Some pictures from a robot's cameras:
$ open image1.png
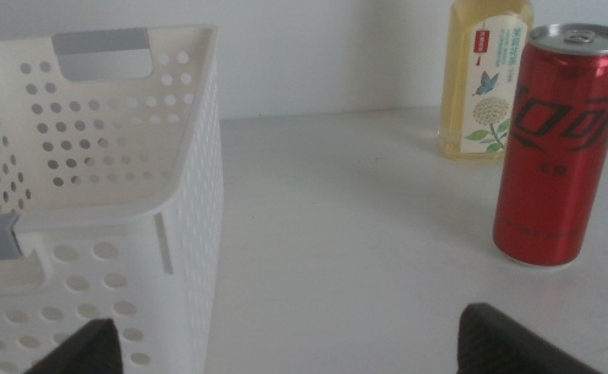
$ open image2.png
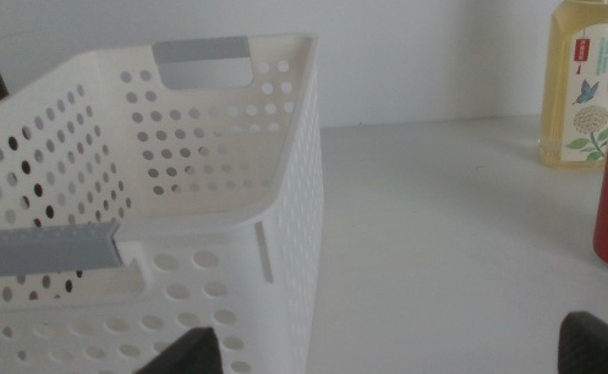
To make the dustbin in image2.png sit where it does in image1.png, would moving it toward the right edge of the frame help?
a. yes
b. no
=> b.
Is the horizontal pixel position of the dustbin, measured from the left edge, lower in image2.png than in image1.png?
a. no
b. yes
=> a.
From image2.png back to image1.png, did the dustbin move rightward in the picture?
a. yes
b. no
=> b.
